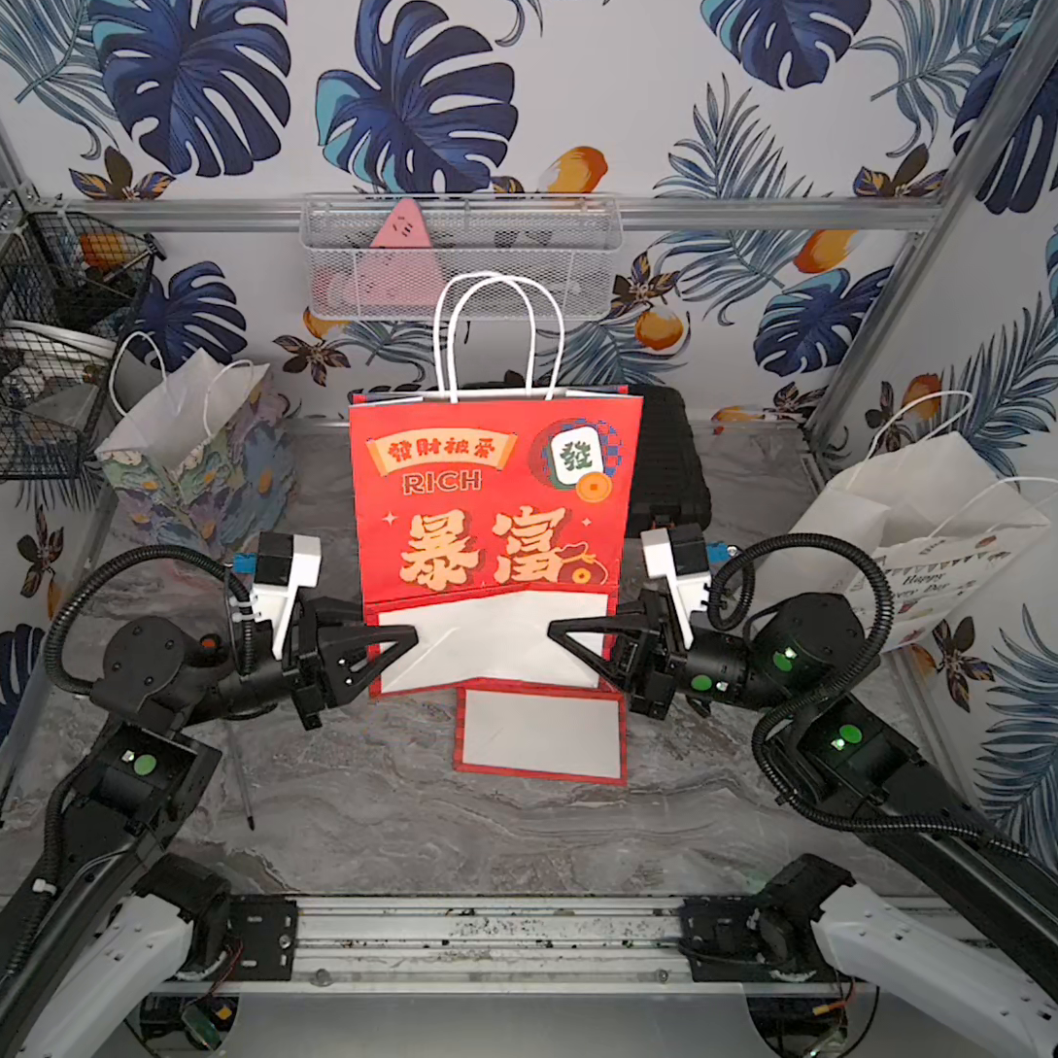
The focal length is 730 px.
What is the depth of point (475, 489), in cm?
54.7
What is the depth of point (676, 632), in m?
0.581
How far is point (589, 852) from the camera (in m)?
0.820
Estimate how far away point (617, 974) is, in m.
0.753
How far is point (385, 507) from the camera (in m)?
0.543
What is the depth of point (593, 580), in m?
0.591
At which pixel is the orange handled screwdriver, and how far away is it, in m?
(232, 736), 0.906 m
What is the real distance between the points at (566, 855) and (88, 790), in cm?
53.3
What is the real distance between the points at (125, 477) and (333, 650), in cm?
46.2
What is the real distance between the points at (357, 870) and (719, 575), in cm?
52.8
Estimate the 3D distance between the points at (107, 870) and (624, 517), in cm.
44.3
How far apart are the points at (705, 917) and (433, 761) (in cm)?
33.7
